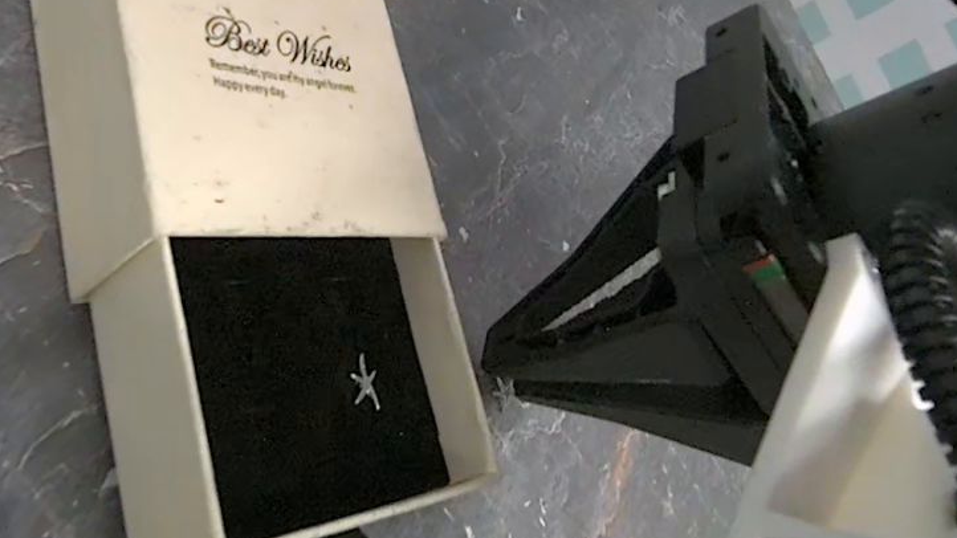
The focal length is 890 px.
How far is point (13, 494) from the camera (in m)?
0.159
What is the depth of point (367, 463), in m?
0.190
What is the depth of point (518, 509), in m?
0.247
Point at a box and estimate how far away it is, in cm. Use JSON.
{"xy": [241, 178], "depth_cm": 17.7}
